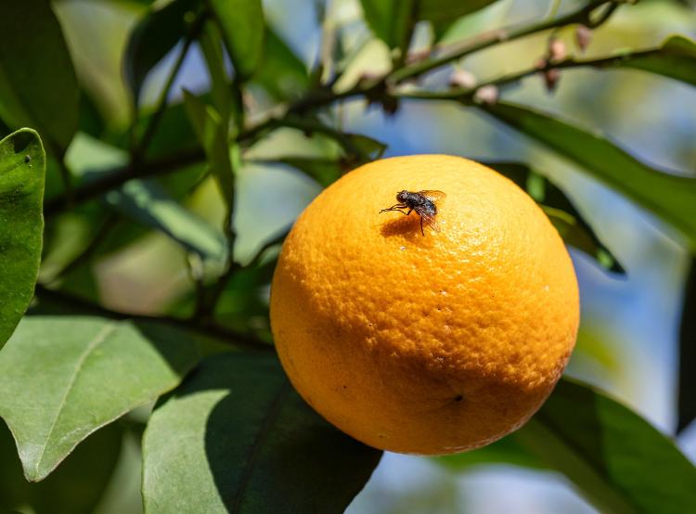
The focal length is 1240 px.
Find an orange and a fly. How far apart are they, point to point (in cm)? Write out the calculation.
Orange: at (424, 308), depth ≈ 27.1 cm
Fly: at (418, 206), depth ≈ 27.5 cm
Gap across the image ≈ 2.3 cm
Depth gap = 27.5 - 27.1 = 0.4 cm
Distance = √(gap across the image² + depth gap²) = √(2.3² + 0.4²) = 2.3 cm
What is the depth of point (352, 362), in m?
0.274
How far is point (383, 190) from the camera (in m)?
0.285
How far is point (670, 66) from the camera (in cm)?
33.6
